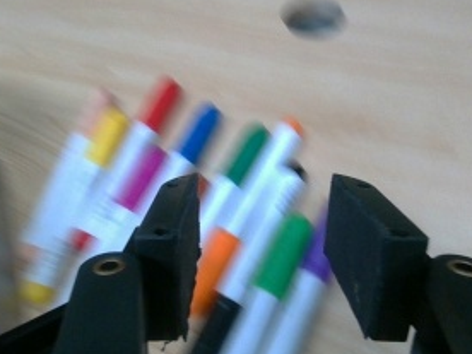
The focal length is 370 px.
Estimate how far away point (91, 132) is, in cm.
25.6
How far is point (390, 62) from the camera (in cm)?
26.8
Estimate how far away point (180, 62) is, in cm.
30.0
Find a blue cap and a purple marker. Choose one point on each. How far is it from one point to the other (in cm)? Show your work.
Blue cap: at (207, 113), depth ≈ 25.0 cm
Purple marker: at (279, 353), depth ≈ 17.0 cm
Gap across the image ≈ 13.1 cm
Depth gap = 25.0 - 17.0 = 8.0 cm
Total distance = √(gap across the image² + depth gap²) = √(13.1² + 8.0²) = 15.3 cm
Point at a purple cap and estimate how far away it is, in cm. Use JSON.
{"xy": [317, 264], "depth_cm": 18.9}
